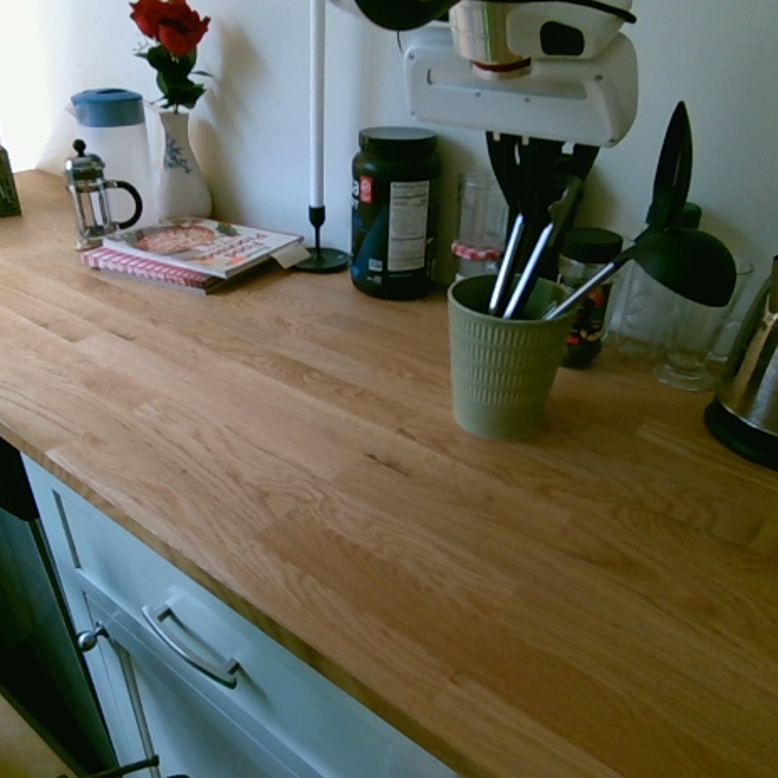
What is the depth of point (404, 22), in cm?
42.6
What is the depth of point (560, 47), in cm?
46.5
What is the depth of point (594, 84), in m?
0.48
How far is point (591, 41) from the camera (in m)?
0.45
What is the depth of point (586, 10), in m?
0.46
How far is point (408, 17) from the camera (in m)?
0.42
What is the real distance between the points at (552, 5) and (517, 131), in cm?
10.7
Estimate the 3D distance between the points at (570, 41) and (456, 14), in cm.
8.7
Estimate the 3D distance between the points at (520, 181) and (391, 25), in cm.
22.0
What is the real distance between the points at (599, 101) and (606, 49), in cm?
3.8
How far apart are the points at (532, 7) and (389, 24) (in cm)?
11.1
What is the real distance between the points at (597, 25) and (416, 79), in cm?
17.1
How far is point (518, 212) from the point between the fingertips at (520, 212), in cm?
1.6
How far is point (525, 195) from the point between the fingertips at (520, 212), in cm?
3.4
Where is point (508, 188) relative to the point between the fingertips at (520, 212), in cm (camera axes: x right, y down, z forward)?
-1.8, -1.4, -2.8
